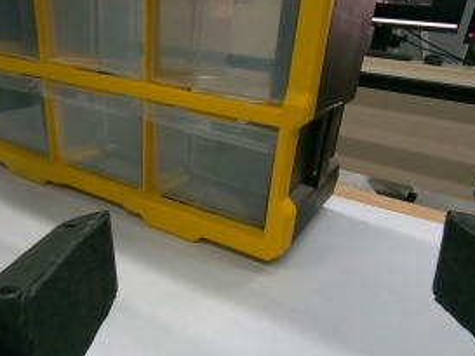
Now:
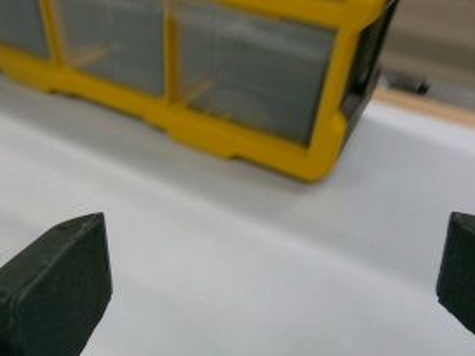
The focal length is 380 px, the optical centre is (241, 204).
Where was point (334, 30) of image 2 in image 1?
[277, 128]
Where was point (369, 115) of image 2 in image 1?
[332, 207]
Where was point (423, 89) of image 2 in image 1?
[411, 197]
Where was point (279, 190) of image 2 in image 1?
[239, 269]
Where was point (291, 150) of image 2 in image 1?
[249, 232]
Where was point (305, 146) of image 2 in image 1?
[261, 228]
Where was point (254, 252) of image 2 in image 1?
[206, 323]
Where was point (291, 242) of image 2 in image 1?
[243, 315]
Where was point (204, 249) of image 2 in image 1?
[158, 318]
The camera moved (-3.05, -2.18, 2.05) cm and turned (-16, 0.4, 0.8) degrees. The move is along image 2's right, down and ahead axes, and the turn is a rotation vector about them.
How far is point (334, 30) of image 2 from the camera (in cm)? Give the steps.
In image 1: (277, 128)
Lens distortion: small
Without the rotation = (277, 128) rotated by (16, -0.4, -0.8) degrees = (276, 7)
Parallax in x = 276 - 334 = -58 px
Pixels from centre = 276 - 241 = 35 px
Depth = (focal length · move right - pixels from centre · move ahead) / parallax = (380 · (-3.05) - 35 · 2.05) / (-58) = (-1159 - 71.75) / (-58) = -1230.75 / (-58) = 21.2 cm
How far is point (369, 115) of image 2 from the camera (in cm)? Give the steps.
In image 1: (332, 207)
Lens distortion: small
Without the rotation = (332, 207) rotated by (16, -0.4, -0.8) degrees = (332, 97)
Parallax in x = 332 - 369 = -37 px
Pixels from centre = 332 - 241 = 91 px
Depth = (focal length · move right - pixels from centre · move ahead) / parallax = (380 · (-3.05) - 91 · 2.05) / (-37) = (-1159 - 186.55) / (-37) = -1345.55 / (-37) = 36.4 cm
